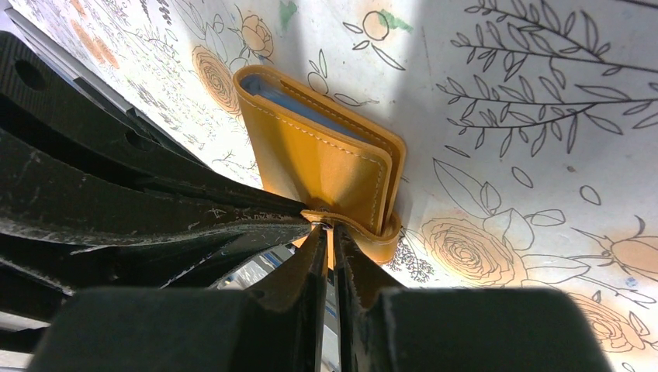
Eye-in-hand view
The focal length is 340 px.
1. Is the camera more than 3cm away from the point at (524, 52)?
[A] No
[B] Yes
B
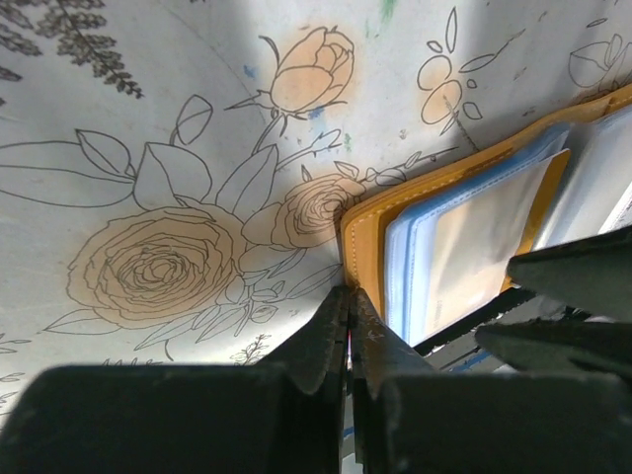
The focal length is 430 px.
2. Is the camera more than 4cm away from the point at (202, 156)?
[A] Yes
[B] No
A
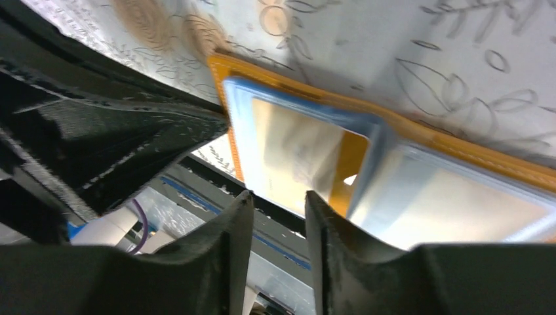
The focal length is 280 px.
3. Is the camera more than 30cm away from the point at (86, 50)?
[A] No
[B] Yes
A
